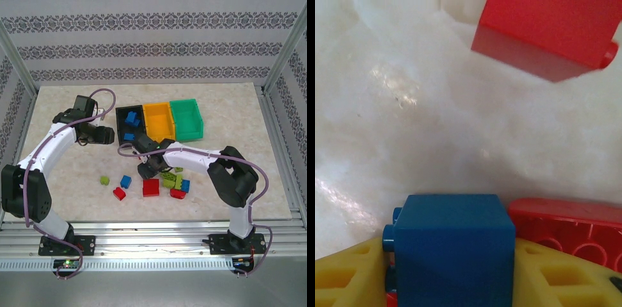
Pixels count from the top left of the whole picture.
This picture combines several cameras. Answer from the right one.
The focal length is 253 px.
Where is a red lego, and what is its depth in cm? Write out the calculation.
Pixel: (556, 32)
Endpoints: (473, 41), (613, 41)
Size in pixels = 613 − 473 = 140 px
True size ≈ 4.4 cm
Depth = focal length × true size / size in pixels = 253 × 4.4 / 140 = 8.0 cm
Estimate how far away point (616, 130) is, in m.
0.107
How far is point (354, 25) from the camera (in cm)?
10.3
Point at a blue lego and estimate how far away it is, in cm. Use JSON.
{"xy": [453, 243], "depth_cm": 7.7}
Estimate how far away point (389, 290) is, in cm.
8.4
